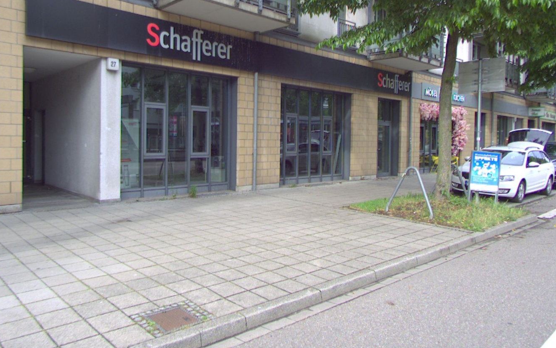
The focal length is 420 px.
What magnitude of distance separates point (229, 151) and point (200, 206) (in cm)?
298

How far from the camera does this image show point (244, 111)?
1110cm

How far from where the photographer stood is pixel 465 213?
338 inches

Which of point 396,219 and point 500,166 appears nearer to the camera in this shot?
point 396,219

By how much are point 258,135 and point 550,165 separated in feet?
30.2

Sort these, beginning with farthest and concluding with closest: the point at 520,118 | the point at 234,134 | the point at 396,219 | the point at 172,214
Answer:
the point at 520,118 → the point at 234,134 → the point at 396,219 → the point at 172,214

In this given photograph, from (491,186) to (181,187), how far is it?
7.25 m

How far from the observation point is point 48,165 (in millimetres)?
10787

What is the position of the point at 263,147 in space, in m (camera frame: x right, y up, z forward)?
(-0.43, 0.73, 11.70)

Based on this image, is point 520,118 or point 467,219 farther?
point 520,118

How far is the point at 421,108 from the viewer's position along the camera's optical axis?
18.3 metres

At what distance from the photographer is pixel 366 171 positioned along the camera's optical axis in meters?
15.6

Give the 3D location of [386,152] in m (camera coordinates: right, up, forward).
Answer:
(4.64, 0.90, 18.73)

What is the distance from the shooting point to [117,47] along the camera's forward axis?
8.26m

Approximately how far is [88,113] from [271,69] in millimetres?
5070

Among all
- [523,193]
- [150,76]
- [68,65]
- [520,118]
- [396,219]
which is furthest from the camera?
[520,118]

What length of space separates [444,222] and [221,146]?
599cm

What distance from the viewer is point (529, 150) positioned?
13.0 metres

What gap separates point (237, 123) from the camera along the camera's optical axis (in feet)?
36.2

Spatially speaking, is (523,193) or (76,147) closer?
(76,147)

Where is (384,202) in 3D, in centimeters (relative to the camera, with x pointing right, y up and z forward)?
(242, -61, 998)

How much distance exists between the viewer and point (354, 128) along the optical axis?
14.9 meters

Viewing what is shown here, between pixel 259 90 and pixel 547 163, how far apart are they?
9058 millimetres
